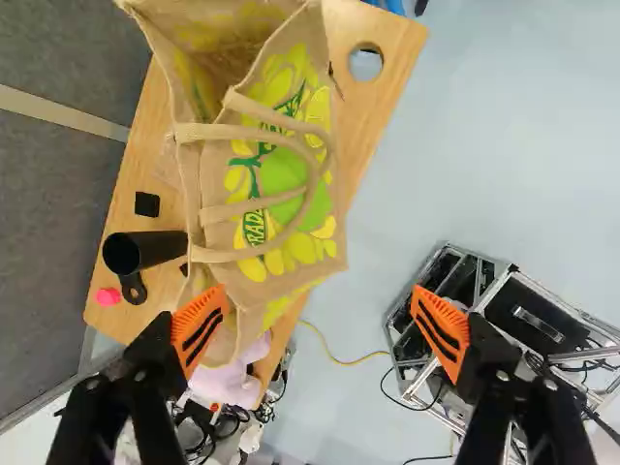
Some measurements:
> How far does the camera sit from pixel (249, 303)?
294 mm
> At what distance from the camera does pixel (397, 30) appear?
486 mm
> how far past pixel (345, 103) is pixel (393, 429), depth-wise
848 mm
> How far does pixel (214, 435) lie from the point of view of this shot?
871 mm
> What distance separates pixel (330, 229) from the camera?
526 mm
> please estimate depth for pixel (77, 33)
440 mm
